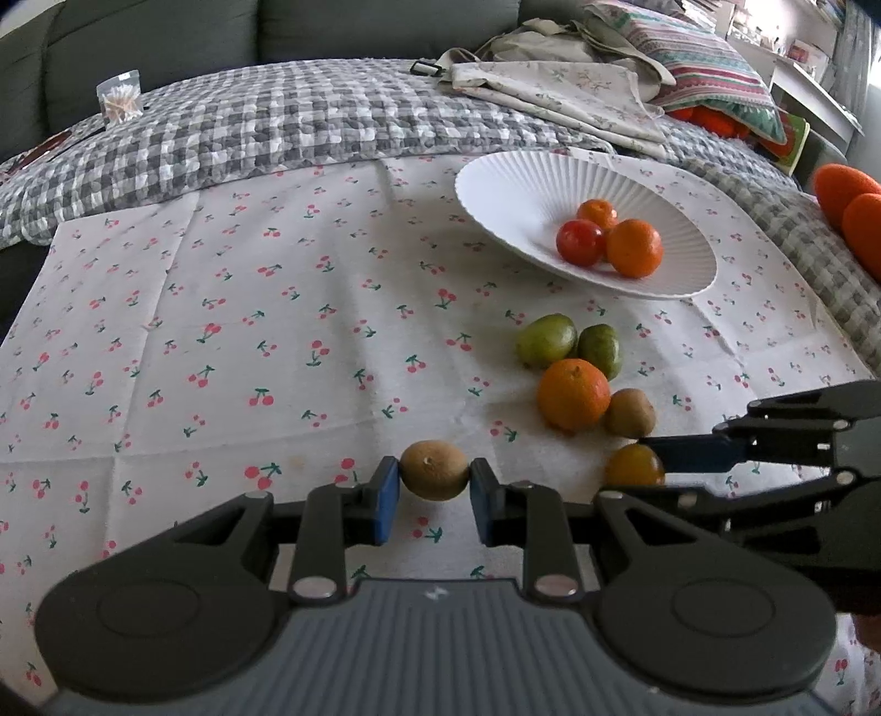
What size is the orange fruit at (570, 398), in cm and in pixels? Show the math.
Actual size ≈ 3.6 cm
Endpoints: (553, 426), (592, 364)
Size in pixels = √((592 − 553)² + (426 − 364)²) = 73 px
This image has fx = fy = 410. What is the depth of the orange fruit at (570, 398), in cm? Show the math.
Depth = focal length × actual size ÷ size in pixels = 410 × 3.6 ÷ 73 = 20.2 cm
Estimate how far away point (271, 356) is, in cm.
22.1
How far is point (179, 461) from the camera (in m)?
0.174
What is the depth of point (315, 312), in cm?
24.5
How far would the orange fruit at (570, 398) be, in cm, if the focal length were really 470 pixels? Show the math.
Depth = focal length × actual size ÷ size in pixels = 470 × 3.6 ÷ 73 = 23.2 cm
